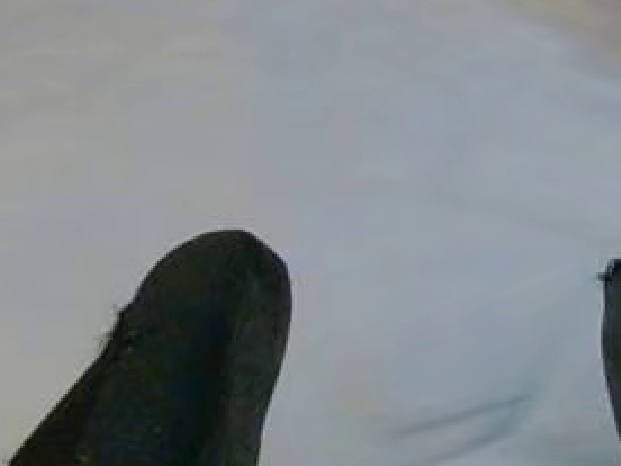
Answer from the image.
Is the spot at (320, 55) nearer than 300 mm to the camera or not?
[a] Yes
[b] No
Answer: [b]
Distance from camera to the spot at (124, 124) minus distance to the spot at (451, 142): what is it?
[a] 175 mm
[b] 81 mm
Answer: [b]
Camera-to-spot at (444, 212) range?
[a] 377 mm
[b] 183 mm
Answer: [a]
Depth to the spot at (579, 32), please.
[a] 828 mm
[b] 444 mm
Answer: [b]
